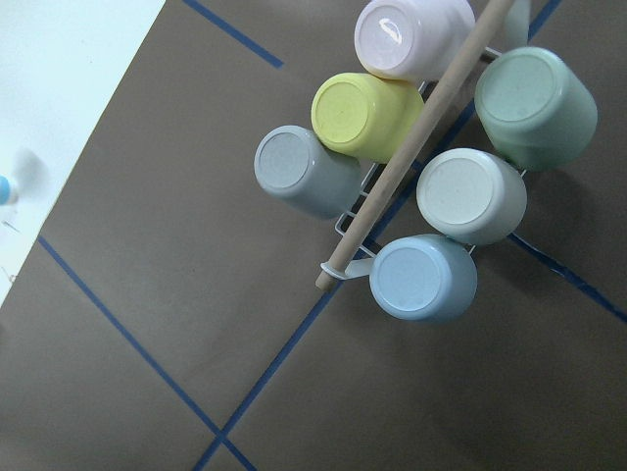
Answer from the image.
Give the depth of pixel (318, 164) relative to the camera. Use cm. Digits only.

35

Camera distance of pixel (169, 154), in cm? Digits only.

59

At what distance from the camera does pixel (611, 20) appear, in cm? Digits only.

41

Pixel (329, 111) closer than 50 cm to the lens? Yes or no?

yes

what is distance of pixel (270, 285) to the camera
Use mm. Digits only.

537

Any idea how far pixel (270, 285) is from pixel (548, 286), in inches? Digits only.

12

